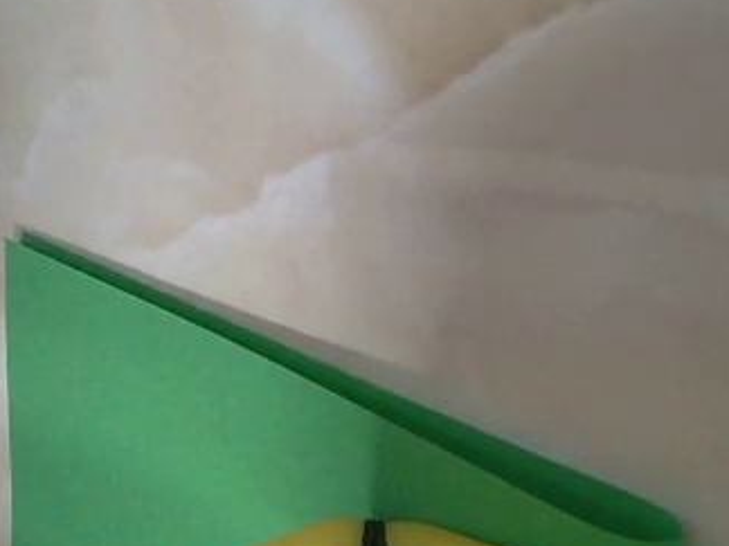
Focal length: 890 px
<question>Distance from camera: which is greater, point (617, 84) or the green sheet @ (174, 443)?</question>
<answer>the green sheet @ (174, 443)</answer>
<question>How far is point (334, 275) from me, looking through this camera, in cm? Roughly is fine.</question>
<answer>9 cm</answer>
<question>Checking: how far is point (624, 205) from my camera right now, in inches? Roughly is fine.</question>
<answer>3 in</answer>
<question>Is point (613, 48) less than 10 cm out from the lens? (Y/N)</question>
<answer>Y</answer>
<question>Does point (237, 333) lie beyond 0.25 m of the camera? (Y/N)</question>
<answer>N</answer>
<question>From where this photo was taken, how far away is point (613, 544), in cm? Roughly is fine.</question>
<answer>8 cm</answer>
